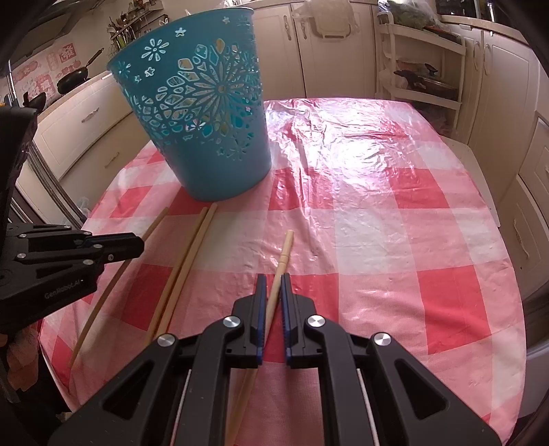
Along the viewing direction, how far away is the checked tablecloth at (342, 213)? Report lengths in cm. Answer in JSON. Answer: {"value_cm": 15.7}
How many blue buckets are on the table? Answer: There is one blue bucket on the table.
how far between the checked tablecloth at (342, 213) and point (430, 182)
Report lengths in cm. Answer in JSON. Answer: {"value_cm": 10.3}
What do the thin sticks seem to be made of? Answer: Wood or bamboo
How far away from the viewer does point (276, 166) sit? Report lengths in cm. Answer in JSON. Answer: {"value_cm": 20.9}
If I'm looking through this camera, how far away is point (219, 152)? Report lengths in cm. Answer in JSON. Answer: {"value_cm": 15.2}
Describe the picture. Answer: A black gripper reaches over a table with a red and white checked cloth, holding a thin stick near other sticks and a blue bucket, with kitchen cabinets behind.
